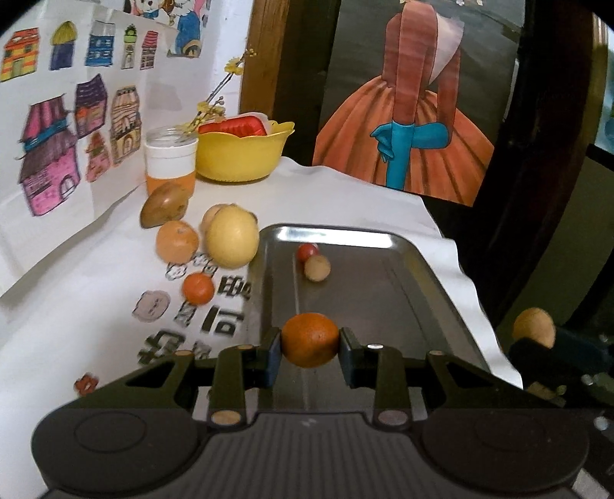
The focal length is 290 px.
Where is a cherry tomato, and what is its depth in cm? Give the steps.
Position in the image: (306, 250)
Opposite edges: (296, 257), (316, 245)
Apparent span = sqrt((316 - 296)^2 + (257 - 245)^2) = 23 px
Real span: about 2.6 cm
Distance = focal length * real span / apparent span = 290 * 2.6 / 23 = 32.8 cm
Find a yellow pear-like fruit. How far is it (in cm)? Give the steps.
Position in the image: (233, 238)
Opposite edges: (219, 265), (246, 210)
Apparent span = sqrt((246 - 219)^2 + (265 - 210)^2) = 61 px
Real span: about 6.1 cm
Distance = focal length * real span / apparent span = 290 * 6.1 / 61 = 29.0 cm
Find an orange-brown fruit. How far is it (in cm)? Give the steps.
Position in the image: (310, 336)
Opposite edges: (310, 312), (310, 367)
Apparent span = 367 - 312 = 55 px
Real span: about 2.9 cm
Distance = focal length * real span / apparent span = 290 * 2.9 / 55 = 15.3 cm
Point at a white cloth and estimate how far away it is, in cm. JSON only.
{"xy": [71, 324], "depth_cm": 18.6}
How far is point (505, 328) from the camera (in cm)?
78.8
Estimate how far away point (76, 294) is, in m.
0.213
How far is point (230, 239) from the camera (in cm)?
26.7
